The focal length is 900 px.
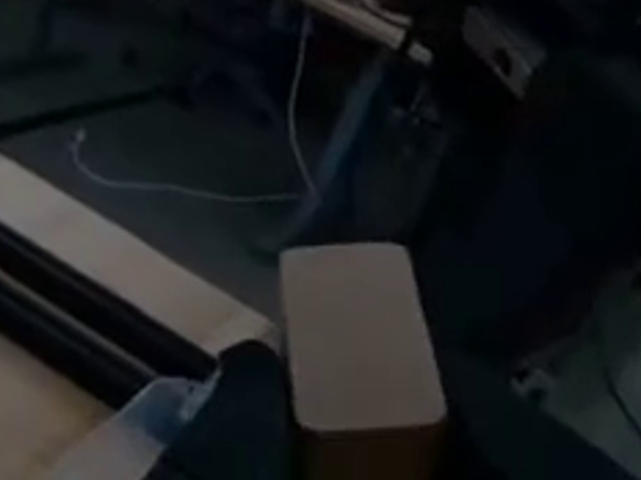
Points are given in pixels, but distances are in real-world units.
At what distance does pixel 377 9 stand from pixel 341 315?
2462 mm

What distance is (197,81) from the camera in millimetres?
3491

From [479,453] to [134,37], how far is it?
147.66 inches

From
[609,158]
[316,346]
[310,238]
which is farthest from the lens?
[310,238]

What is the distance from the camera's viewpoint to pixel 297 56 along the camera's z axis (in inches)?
132.63

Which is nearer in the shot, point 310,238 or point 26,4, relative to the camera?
point 310,238

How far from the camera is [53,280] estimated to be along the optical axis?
0.57 m

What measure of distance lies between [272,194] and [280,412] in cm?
291.1

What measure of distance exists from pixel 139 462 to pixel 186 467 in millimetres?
435

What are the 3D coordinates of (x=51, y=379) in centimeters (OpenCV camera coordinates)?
(-15.7, 8.1, 51.5)

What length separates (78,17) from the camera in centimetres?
363.8

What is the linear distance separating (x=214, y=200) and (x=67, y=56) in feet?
3.18

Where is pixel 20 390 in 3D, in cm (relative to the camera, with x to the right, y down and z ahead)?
(-16.8, 8.4, 49.4)

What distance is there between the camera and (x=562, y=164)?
6.19 inches

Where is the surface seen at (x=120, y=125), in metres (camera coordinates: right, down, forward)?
(-0.673, -0.384, 2.974)

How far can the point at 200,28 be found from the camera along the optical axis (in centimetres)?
362.7

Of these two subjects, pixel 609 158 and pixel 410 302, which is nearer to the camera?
pixel 410 302

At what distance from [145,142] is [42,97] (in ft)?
1.19

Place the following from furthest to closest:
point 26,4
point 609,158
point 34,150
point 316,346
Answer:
1. point 26,4
2. point 34,150
3. point 609,158
4. point 316,346

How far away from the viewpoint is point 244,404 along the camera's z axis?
0.09 meters

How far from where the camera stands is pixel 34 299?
553mm

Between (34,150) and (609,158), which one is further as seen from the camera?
(34,150)

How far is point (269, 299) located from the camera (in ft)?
7.79
